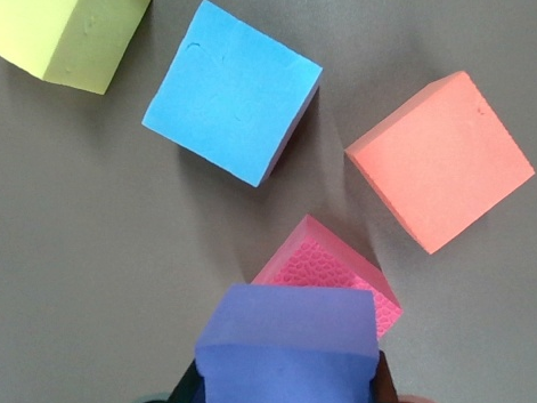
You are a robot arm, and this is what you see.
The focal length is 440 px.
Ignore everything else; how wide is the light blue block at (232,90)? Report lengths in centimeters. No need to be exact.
roughly 6 cm

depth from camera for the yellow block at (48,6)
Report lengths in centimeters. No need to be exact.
roughly 19 cm

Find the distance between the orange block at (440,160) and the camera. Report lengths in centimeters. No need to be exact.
roughly 20 cm

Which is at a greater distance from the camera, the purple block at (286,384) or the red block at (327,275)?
the red block

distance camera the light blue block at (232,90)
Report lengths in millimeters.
roughly 195 mm

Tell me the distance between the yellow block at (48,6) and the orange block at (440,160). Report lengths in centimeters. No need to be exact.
roughly 18 cm

